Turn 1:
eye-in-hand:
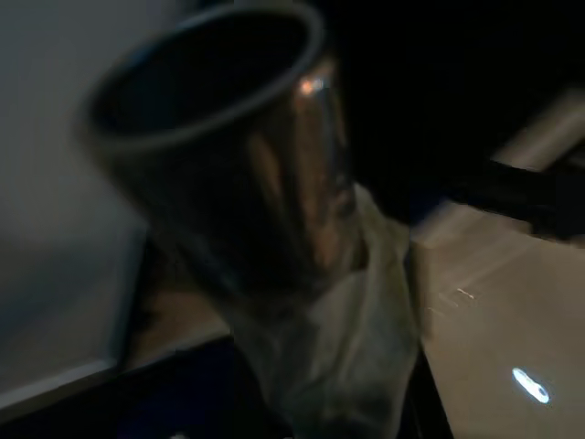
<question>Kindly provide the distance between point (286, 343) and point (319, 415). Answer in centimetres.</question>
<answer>1.4cm</answer>
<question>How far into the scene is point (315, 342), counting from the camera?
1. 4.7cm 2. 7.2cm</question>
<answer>2</answer>
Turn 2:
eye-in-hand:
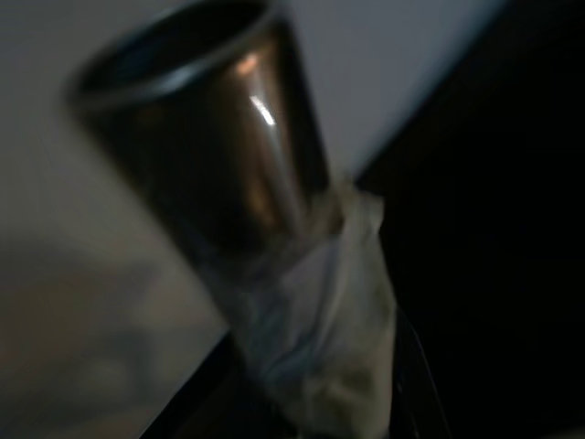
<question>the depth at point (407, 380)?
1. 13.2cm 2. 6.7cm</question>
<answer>2</answer>
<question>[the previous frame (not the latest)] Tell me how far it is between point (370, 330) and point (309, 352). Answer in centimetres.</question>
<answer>1.2cm</answer>
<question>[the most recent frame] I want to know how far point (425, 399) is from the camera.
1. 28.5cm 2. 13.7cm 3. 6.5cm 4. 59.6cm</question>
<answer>3</answer>
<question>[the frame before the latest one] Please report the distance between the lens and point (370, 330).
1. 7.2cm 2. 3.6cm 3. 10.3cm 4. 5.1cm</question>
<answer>1</answer>
